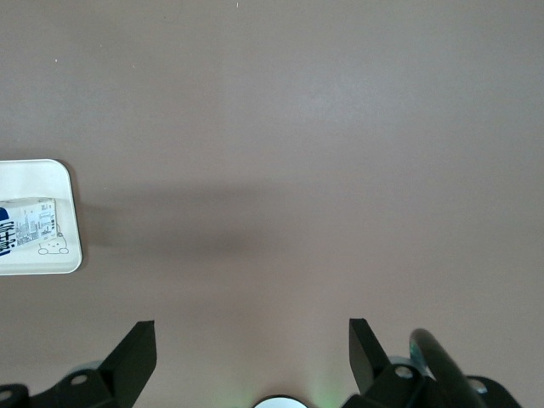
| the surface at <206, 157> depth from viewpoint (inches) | 23.1 |
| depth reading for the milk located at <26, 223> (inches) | 21.1 |
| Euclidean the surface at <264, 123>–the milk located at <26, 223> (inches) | 16.9 |
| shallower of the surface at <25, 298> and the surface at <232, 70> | surface at <232, 70> |
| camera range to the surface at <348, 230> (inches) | 24.0 |
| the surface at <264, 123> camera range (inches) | 22.6 |
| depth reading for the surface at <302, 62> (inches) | 21.8 |
